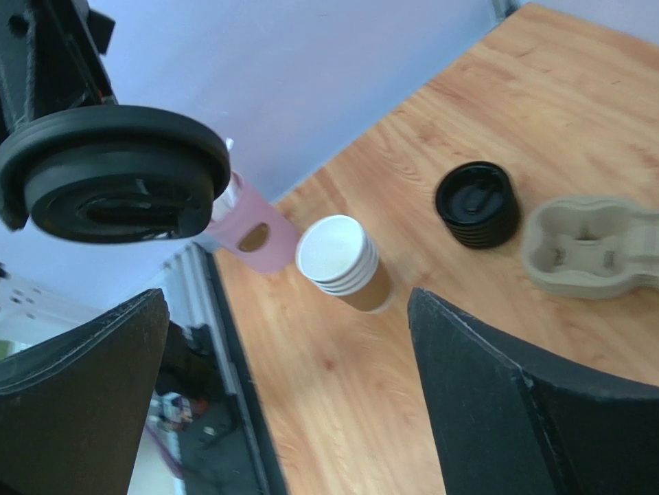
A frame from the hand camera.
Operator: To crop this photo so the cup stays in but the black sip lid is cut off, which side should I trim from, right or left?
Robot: Right
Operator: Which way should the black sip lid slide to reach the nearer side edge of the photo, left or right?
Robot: Right
